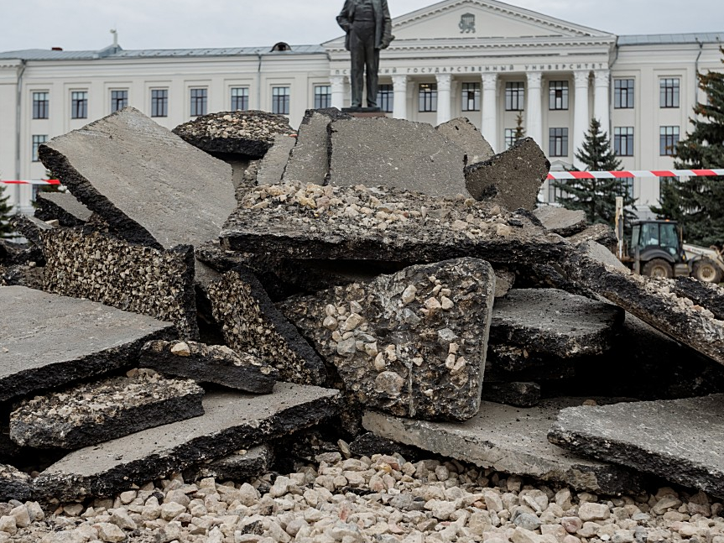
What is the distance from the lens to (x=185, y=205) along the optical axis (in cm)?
495

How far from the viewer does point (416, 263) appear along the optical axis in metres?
3.91

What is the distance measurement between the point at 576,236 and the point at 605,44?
39022 millimetres

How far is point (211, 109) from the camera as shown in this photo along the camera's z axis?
46.7m

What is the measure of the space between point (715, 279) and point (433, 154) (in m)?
16.6

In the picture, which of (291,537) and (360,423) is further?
(360,423)

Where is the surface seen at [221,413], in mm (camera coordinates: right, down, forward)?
(-588, 591, 3490)

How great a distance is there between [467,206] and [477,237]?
55cm

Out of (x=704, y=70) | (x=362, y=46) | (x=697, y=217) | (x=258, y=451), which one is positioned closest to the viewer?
(x=258, y=451)

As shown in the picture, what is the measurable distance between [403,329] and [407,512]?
0.87 m

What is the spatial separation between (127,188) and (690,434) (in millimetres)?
3170

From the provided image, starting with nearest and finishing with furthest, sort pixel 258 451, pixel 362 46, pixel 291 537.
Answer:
pixel 291 537, pixel 258 451, pixel 362 46

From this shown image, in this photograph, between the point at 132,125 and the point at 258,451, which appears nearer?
the point at 258,451

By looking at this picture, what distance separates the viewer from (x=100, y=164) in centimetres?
479

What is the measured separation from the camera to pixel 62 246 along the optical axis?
184 inches

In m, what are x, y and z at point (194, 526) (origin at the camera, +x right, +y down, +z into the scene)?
(-0.56, 0.85, 2.80)

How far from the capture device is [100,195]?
4.42 m

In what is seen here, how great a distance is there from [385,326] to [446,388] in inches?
15.3

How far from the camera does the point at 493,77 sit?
42.9 metres

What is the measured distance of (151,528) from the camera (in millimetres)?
2835

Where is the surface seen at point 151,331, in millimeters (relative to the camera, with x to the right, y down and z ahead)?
(-940, 266, 3734)

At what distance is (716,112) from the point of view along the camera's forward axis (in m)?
24.5

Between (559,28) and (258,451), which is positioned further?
(559,28)
